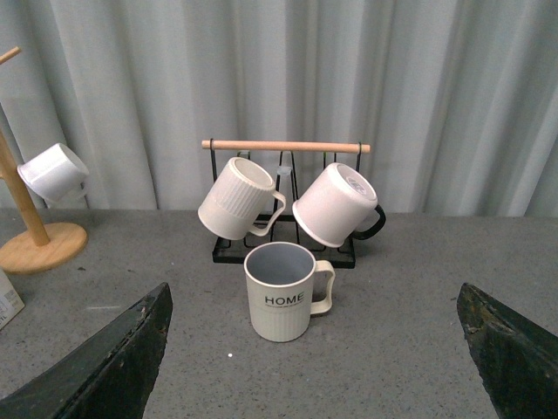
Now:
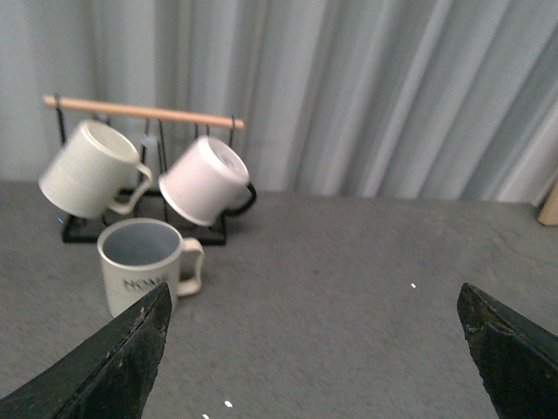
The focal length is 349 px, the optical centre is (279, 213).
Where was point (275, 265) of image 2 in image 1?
[407, 290]
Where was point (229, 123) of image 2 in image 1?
[356, 148]
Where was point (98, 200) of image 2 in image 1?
[241, 224]
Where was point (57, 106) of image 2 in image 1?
[212, 147]
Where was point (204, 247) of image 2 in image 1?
[335, 269]
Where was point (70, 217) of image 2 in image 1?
[218, 240]
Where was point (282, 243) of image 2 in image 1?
[414, 267]
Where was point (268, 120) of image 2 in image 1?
[395, 142]
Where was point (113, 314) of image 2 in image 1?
[255, 327]
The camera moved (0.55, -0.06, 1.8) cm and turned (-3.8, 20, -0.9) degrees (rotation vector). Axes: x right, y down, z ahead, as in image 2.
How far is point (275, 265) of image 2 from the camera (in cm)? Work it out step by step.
Match in image 1: (407, 290)
Lens distortion: small
Without the rotation = (407, 290) rotated by (3.8, -20, 0.9) degrees = (278, 263)
Parallax in x = 278 - 275 = 3 px, too small to triangulate
Estimated depth ~ 52.5 cm
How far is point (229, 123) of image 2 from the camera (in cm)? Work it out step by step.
Match in image 1: (356, 148)
Lens distortion: small
Without the rotation = (356, 148) rotated by (3.8, -20, 0.9) degrees = (234, 125)
Parallax in x = 234 - 229 = 5 px, too small to triangulate
Estimated depth ~ 48.4 cm
